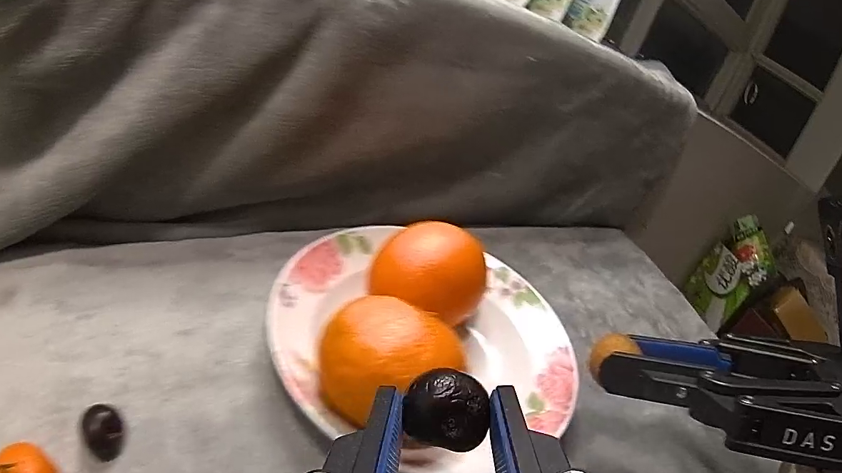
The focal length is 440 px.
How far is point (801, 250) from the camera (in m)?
0.89
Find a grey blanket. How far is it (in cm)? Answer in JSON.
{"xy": [240, 91], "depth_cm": 21.6}
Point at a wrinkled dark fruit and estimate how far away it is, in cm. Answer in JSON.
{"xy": [447, 409], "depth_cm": 11.7}
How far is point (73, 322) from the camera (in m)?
0.18
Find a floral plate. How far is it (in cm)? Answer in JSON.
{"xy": [545, 345], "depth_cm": 27.0}
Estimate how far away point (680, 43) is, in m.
1.31
